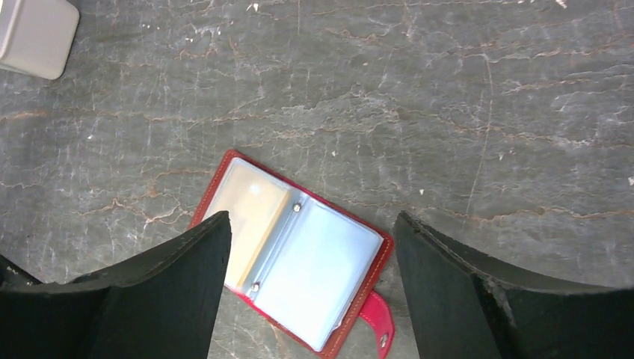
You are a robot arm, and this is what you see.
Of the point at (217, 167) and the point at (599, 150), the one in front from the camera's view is the point at (599, 150).
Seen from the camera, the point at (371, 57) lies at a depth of 256 mm.
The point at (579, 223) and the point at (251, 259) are 226 mm apart.
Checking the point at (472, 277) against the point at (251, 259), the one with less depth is the point at (472, 277).
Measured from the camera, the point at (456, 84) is 234 mm away.
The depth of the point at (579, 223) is 201 mm.
